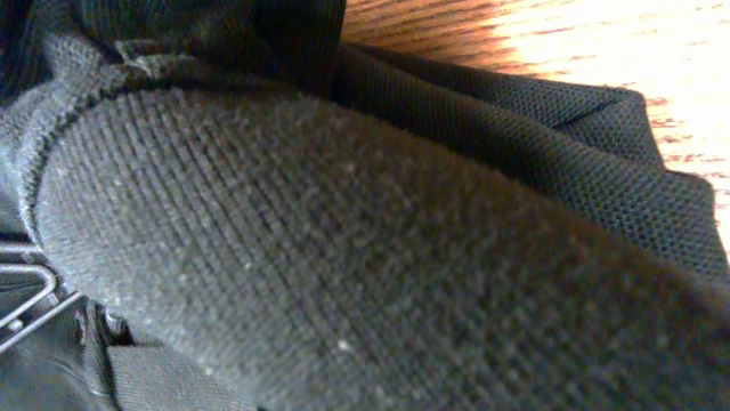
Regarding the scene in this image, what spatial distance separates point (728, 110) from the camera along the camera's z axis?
0.206 feet
